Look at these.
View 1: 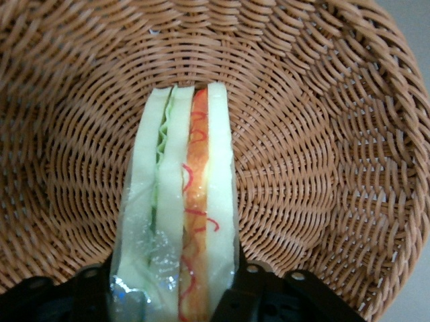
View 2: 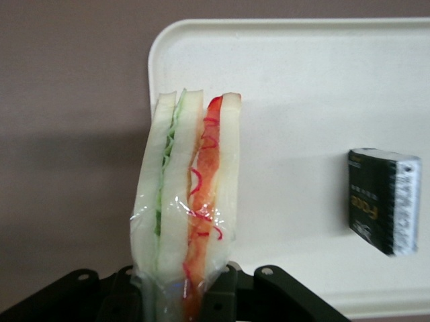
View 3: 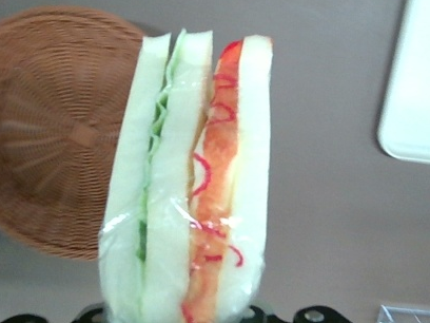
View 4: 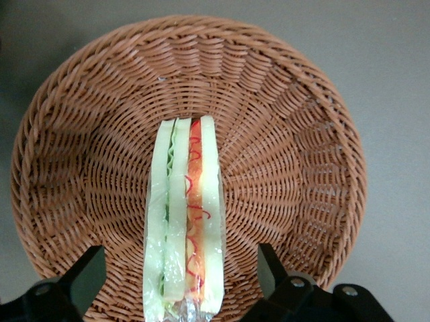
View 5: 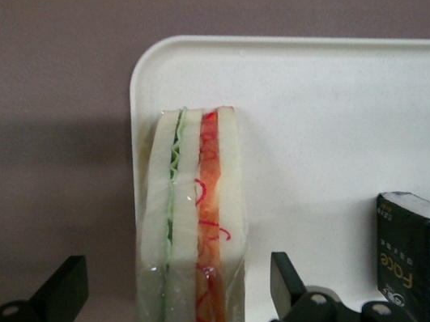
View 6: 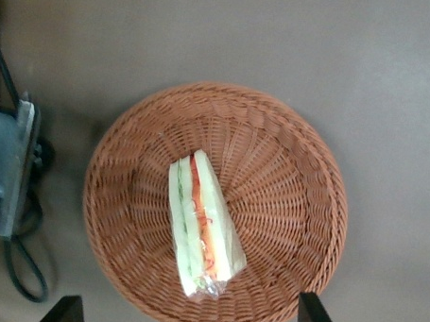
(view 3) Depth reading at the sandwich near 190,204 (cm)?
11.0 cm
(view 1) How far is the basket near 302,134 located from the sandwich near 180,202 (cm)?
10.9 cm
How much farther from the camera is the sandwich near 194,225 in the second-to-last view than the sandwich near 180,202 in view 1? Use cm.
2.1 cm
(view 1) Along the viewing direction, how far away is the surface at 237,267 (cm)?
11.2 cm
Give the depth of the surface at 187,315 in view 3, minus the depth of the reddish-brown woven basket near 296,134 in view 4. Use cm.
-14.5 cm
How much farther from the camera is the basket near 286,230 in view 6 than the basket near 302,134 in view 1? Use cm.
24.5 cm
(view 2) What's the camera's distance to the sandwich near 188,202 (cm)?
11.0 cm
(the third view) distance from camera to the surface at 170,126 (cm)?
12.1 cm
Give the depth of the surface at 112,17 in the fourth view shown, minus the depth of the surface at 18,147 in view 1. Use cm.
6.2 cm
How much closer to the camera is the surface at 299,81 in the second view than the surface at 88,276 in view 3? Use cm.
36.3 cm
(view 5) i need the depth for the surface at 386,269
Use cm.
21.0 cm
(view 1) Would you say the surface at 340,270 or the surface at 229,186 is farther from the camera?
The surface at 340,270
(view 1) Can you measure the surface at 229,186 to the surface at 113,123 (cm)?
10.4 cm
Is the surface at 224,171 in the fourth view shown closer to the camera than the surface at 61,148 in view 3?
Yes
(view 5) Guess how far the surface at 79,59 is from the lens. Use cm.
20.1 cm
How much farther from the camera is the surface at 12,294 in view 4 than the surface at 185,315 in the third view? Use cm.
18.2 cm
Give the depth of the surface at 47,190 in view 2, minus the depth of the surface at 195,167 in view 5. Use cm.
6.6 cm
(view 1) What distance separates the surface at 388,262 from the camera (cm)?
16.7 cm
